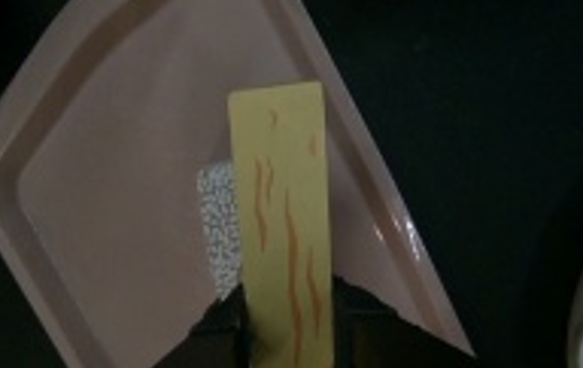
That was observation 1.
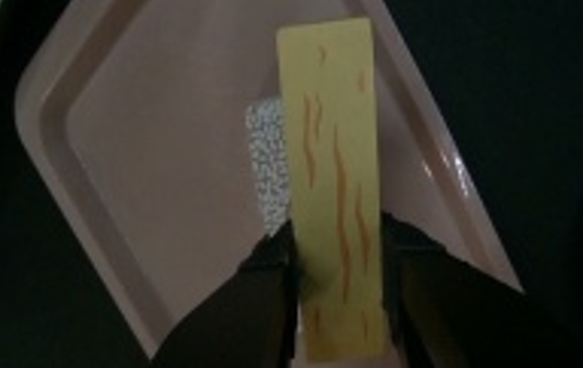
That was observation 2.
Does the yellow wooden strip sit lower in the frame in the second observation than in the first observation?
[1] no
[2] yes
[1] no
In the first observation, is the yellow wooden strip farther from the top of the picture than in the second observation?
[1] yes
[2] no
[1] yes
